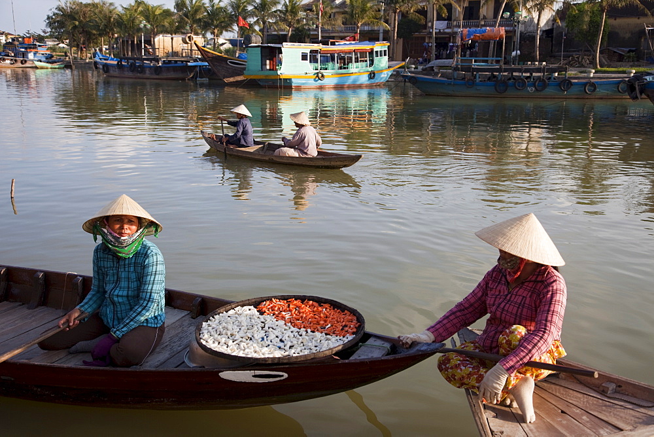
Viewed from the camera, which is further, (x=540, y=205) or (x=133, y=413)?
(x=540, y=205)

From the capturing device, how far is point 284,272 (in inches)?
231

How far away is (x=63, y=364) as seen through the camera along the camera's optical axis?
3.54 meters

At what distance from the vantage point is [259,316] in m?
3.61

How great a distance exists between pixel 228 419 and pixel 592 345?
288 cm

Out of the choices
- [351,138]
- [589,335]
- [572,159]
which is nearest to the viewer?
[589,335]

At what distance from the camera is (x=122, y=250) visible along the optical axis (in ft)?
11.3

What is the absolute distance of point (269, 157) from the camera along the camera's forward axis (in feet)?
35.6

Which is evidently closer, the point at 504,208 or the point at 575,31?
the point at 504,208

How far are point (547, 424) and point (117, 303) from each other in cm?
261

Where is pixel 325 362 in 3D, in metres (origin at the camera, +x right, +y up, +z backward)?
(-0.01, -0.78, -3.05)

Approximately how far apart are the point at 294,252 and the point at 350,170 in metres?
4.69

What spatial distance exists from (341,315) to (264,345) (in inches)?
22.1

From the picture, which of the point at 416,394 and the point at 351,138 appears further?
the point at 351,138

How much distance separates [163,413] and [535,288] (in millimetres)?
2487

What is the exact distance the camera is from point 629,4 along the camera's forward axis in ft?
103

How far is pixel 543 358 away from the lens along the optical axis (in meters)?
3.04

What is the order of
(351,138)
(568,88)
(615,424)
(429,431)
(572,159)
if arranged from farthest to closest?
(568,88)
(351,138)
(572,159)
(429,431)
(615,424)

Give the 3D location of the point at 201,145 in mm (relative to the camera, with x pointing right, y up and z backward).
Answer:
(-2969, 1729, -13461)

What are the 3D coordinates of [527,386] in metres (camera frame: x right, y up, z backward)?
(1.03, -0.86, -2.92)

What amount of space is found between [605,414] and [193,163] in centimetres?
965

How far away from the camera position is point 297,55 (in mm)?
30000

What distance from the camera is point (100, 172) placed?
10391 mm
